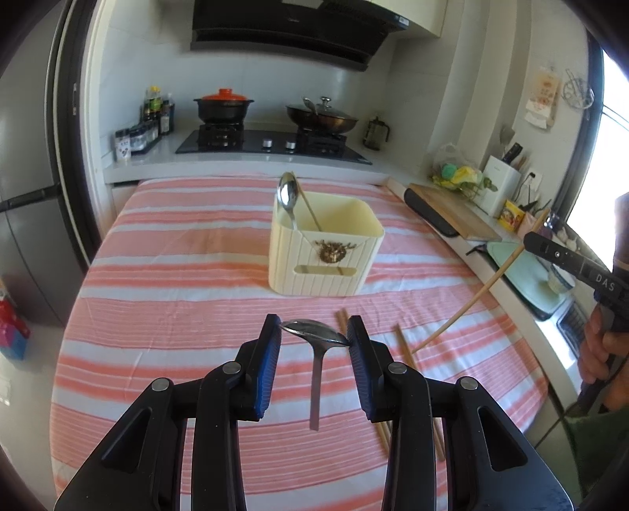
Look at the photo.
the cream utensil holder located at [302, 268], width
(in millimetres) About 157 mm.
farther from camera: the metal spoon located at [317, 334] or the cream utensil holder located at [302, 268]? The cream utensil holder is the farther one.
